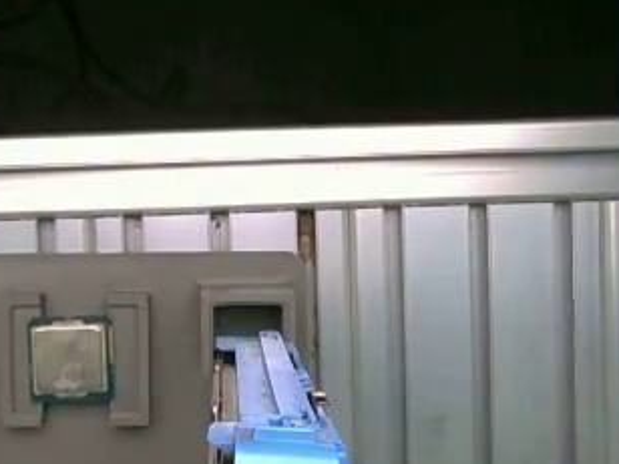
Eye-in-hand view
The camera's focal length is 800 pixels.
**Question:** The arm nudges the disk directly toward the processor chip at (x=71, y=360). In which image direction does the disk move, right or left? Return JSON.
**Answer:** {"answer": "left"}

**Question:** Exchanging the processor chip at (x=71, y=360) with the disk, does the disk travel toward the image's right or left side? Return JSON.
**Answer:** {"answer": "left"}

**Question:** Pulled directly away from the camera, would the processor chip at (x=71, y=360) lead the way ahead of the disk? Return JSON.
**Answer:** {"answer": "yes"}

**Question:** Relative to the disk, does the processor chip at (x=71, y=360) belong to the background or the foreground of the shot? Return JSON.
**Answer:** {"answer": "the background"}

